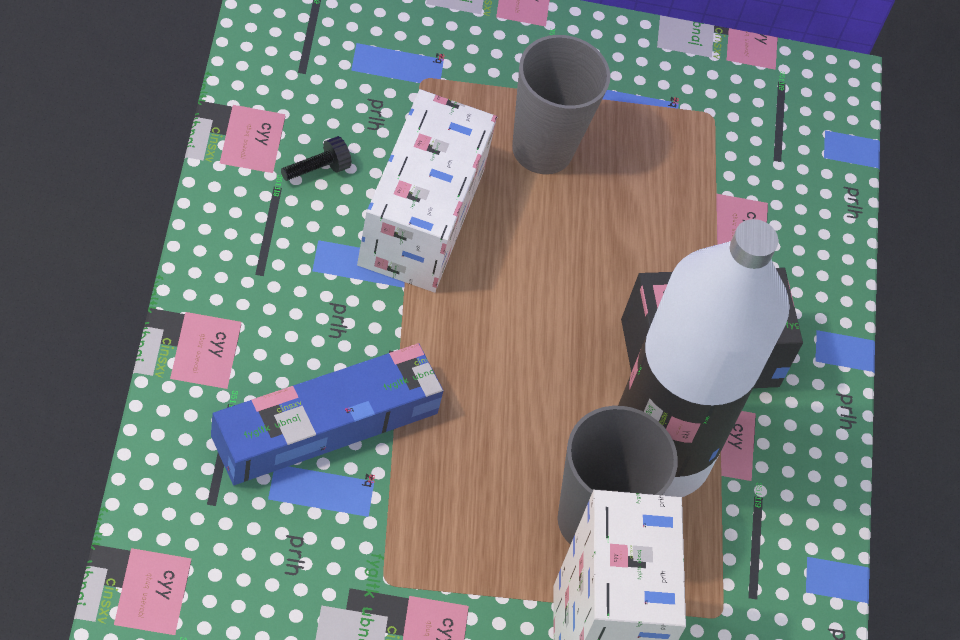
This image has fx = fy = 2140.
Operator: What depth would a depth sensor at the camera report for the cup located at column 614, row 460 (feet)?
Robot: 5.4
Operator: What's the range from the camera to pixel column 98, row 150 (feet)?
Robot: 8.5
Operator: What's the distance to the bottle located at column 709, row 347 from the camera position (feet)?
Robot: 4.9
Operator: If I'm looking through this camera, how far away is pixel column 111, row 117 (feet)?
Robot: 8.6
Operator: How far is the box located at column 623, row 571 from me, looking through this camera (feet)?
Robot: 4.8
